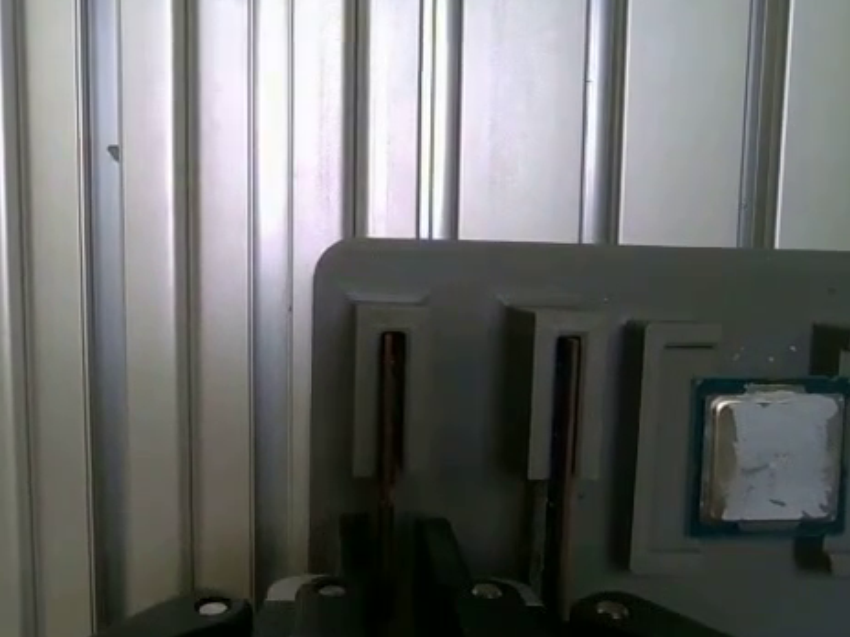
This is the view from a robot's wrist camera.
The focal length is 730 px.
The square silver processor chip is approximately 3 cm in width.
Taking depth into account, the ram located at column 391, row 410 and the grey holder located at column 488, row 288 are 4 cm apart.
